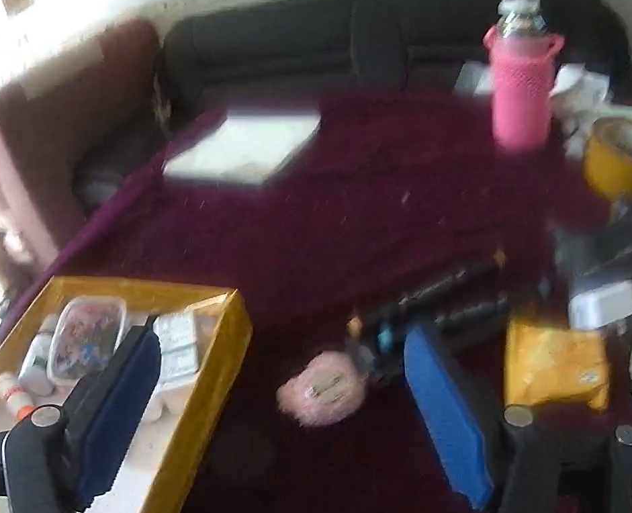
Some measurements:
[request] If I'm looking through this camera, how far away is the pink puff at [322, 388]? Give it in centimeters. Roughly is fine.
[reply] 26 cm
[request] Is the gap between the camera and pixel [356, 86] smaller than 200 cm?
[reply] yes
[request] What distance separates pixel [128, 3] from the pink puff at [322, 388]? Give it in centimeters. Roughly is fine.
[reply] 200 cm
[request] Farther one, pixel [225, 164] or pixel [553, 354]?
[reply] pixel [225, 164]
